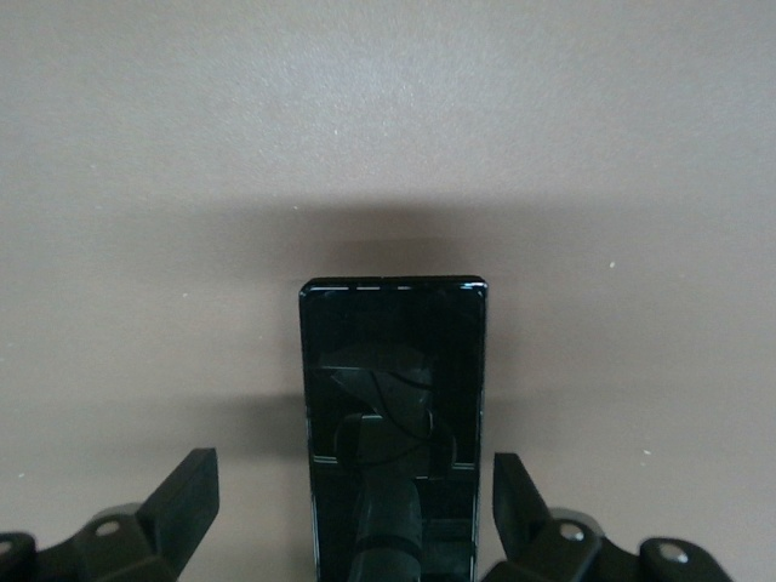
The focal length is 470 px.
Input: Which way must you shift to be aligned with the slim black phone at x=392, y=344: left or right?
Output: Right
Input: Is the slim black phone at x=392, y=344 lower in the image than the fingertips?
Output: No
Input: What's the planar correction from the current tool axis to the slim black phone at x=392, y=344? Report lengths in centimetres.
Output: Right 1.1 cm, up 3.8 cm
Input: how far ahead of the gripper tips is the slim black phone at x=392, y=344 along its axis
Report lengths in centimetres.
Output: About 1.8 cm
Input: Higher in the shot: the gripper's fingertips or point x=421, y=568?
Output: The gripper's fingertips
